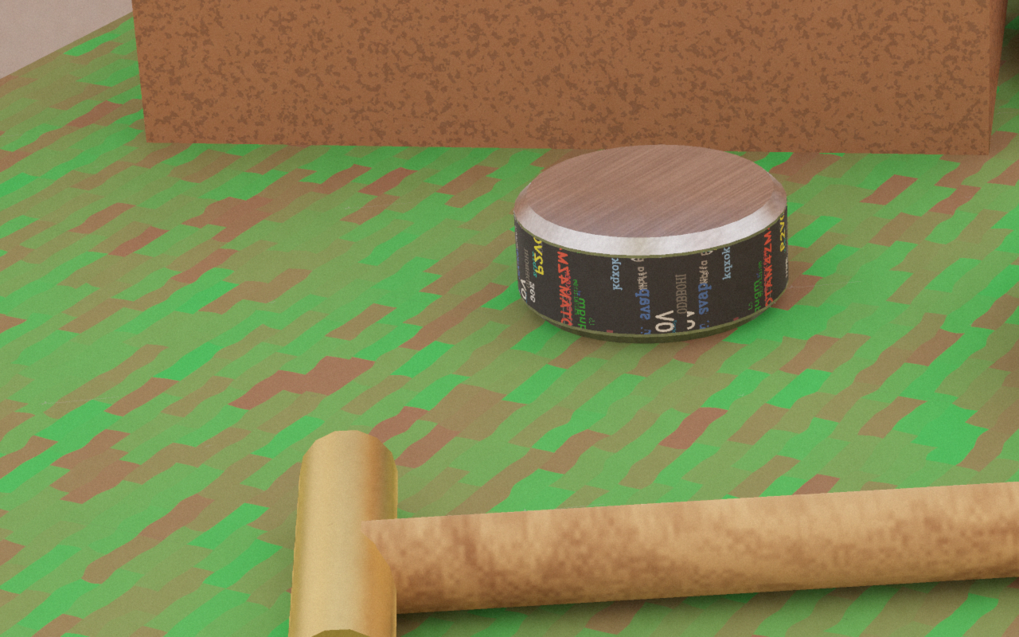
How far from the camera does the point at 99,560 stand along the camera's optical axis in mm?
893

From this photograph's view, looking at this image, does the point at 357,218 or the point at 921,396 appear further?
the point at 357,218

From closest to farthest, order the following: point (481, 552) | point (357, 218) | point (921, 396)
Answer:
point (481, 552), point (921, 396), point (357, 218)

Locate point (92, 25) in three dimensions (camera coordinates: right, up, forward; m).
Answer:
(-0.215, 0.151, 1.696)

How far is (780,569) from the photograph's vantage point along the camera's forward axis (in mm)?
843

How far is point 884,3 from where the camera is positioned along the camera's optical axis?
111.3 centimetres

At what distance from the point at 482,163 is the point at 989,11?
18.2 centimetres

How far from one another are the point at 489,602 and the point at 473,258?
24.2 cm

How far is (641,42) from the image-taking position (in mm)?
1134

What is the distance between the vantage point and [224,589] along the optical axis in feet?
2.87

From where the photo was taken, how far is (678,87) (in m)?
1.14

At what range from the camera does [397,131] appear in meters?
1.16

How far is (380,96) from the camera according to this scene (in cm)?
116.0

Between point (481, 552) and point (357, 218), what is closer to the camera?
point (481, 552)

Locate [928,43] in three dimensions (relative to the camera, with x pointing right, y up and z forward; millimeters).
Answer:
(142, 93, 1116)

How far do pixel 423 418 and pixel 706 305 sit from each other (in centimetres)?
9.7

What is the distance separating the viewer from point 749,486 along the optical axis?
0.91 m

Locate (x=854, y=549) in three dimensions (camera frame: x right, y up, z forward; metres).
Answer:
(0.088, -0.059, 0.841)

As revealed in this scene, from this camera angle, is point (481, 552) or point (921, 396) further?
point (921, 396)

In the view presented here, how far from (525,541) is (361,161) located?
0.34 meters

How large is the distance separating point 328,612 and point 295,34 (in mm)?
391

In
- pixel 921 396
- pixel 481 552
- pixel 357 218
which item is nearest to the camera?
pixel 481 552

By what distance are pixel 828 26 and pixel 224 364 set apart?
25.3 centimetres
